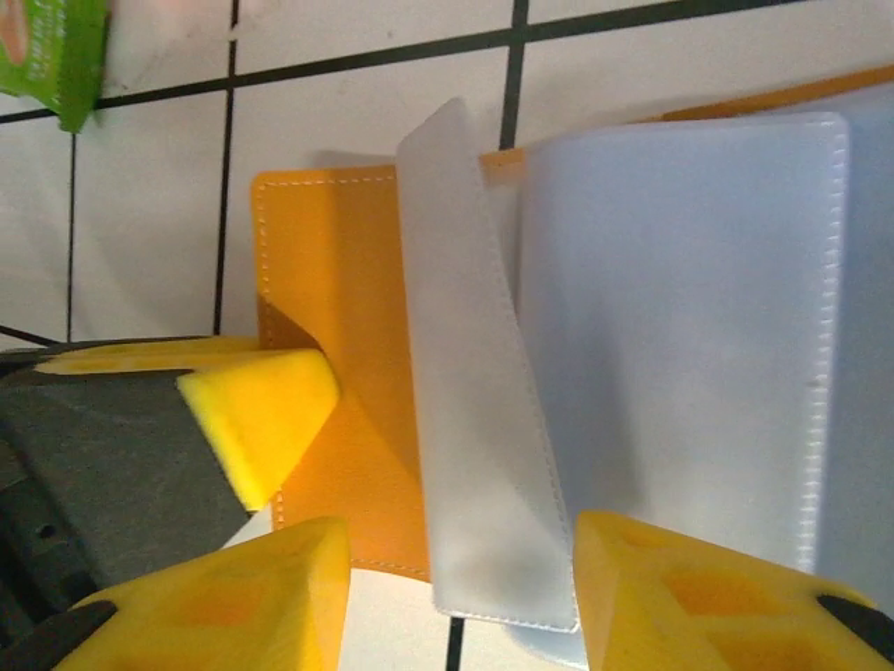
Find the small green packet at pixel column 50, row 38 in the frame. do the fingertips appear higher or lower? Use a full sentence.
In the frame, the fingertips appear lower than the small green packet at pixel column 50, row 38.
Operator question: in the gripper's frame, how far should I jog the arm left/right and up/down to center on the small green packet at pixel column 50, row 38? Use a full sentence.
It's 5.8 inches left and 3.2 inches up in the gripper's frame.
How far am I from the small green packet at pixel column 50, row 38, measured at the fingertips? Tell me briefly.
I'd put it at 9.2 inches.
